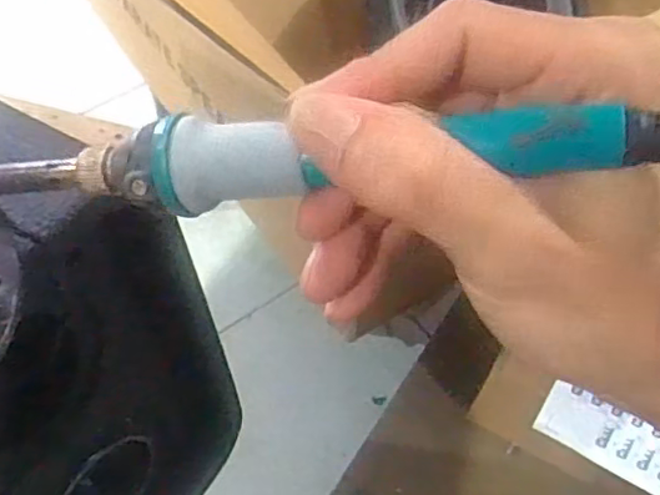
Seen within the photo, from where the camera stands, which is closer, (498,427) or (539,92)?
(539,92)

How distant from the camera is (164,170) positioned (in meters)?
0.177

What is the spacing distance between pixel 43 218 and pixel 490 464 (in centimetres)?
57.1

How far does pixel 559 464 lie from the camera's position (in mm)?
645

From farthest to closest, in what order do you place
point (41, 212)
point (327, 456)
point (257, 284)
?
point (257, 284), point (327, 456), point (41, 212)

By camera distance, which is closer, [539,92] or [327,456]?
[539,92]

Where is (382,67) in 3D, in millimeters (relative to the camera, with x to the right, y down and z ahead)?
(12, -42, 170)

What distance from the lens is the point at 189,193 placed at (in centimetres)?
18.0

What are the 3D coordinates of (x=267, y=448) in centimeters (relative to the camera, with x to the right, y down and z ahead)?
(-6.7, 21.4, 76.5)

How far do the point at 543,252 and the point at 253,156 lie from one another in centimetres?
7.4

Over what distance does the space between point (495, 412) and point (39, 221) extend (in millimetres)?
541

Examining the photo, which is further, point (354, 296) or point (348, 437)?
point (348, 437)

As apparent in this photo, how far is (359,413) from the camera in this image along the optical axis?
78.8 centimetres

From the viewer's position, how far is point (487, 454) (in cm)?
69.1

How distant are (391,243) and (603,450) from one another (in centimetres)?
35.5

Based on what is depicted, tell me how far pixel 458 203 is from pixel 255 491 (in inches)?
25.46

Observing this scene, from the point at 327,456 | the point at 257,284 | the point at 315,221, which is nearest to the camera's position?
the point at 315,221

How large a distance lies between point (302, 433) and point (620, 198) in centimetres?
65.9

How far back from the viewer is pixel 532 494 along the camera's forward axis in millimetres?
677

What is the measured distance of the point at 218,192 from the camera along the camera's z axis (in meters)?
0.182

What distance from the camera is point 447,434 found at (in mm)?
711

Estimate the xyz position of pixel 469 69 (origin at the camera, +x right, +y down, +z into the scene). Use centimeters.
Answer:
(3.2, -4.1, 16.9)

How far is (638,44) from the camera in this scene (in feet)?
0.554
